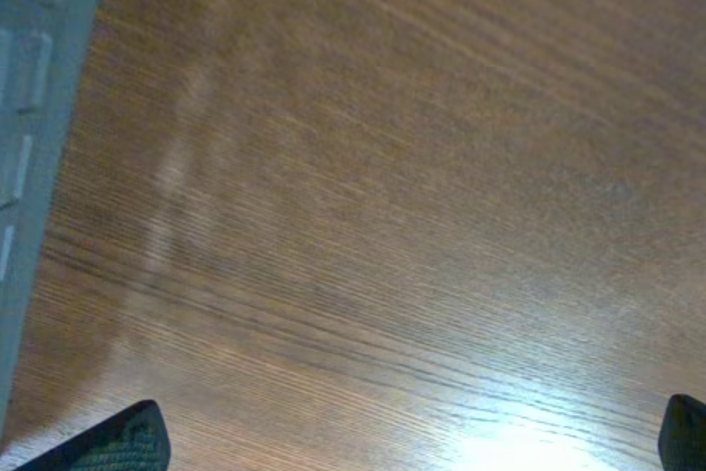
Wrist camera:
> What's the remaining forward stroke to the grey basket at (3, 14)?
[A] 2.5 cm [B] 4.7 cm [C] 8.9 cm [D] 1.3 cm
[C] 8.9 cm
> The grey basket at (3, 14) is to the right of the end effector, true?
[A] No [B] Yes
[A] No
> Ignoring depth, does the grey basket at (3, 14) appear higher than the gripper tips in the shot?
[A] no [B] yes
[B] yes
